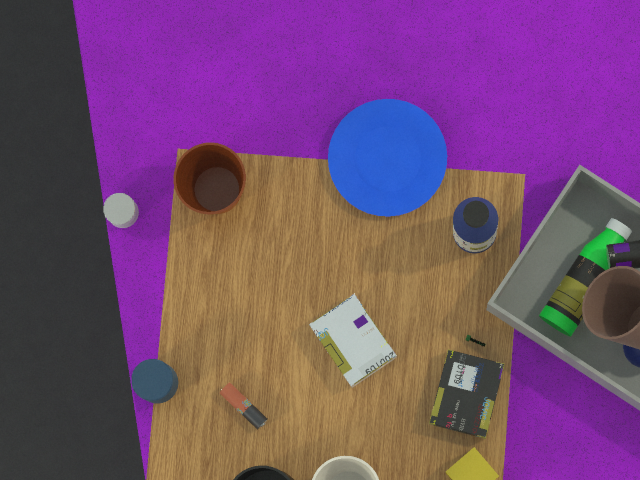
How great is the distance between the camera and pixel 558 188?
2.69 meters

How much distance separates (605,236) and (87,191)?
1173mm

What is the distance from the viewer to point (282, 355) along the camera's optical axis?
2686mm

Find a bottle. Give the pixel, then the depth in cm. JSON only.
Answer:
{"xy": [475, 225], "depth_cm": 254.0}

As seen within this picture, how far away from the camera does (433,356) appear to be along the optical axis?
8.774ft

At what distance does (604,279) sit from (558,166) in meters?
0.19

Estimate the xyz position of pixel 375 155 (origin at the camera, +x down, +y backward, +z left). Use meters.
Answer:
(-0.104, -2.709, -0.068)

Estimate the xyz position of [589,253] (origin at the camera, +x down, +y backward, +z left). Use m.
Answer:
(0.016, -2.635, -0.324)

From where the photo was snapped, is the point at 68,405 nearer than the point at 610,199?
No

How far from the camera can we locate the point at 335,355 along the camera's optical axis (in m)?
2.65

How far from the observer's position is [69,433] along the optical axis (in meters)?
3.51

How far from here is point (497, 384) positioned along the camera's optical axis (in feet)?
8.65

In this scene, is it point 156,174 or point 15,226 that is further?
point 15,226

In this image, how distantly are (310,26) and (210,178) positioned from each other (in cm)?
22.8

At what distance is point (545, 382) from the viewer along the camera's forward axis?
2.66 metres

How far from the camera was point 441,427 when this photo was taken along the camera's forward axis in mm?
2661

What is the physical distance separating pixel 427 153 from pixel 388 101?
0.263ft

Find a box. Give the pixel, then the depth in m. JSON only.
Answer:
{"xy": [353, 340], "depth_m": 2.654}
